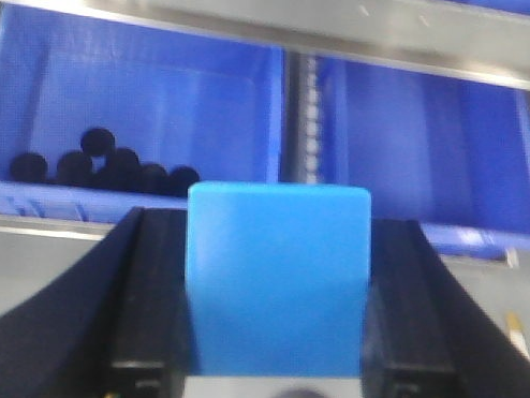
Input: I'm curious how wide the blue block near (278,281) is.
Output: 0.034 m.
